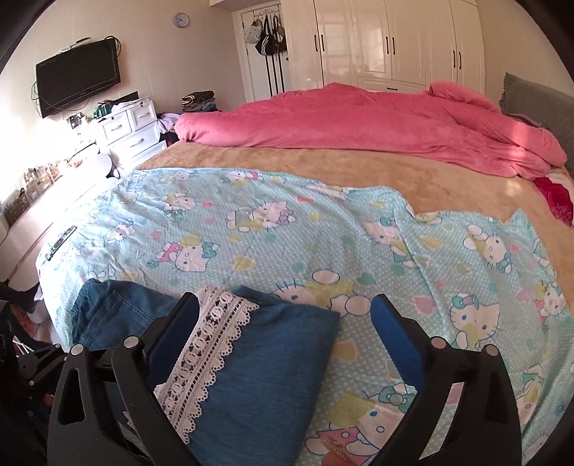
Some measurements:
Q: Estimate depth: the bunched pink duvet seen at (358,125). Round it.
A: 60 cm
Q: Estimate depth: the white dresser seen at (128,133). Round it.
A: 121 cm
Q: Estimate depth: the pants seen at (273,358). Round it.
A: 19 cm
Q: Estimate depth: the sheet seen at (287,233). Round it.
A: 36 cm
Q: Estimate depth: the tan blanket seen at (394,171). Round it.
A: 50 cm
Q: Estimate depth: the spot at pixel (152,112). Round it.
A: 134 cm
